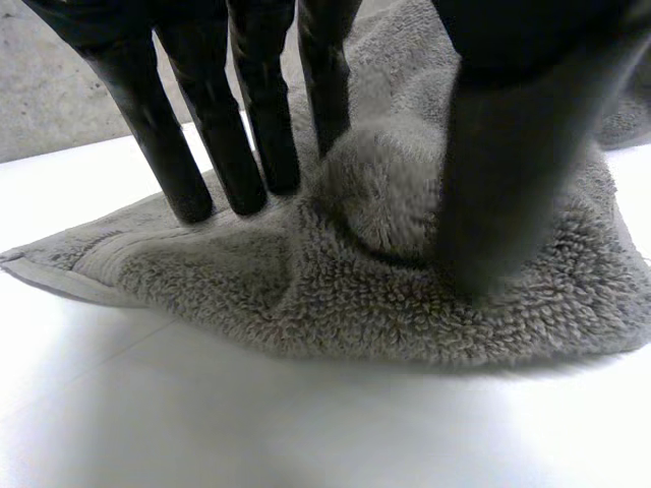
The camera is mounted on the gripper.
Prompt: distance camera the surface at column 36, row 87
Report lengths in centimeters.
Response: 52.6 centimeters.

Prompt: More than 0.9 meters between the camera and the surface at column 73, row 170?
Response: No.

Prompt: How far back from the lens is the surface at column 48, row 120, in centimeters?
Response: 54.4 centimeters.

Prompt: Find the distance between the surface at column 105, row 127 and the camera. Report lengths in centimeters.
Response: 60.0 centimeters.

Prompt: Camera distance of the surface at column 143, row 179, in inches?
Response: 13.5 inches.

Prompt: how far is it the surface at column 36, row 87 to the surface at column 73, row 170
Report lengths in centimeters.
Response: 20.8 centimeters.

